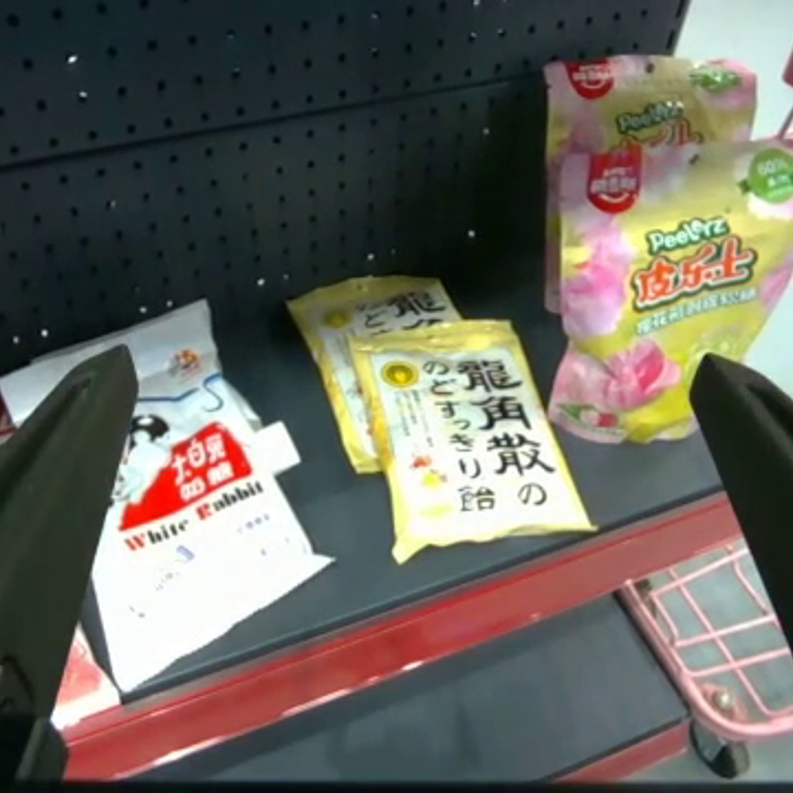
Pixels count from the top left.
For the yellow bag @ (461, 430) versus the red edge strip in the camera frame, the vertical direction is up.
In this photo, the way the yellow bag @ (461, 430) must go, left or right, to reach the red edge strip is left.
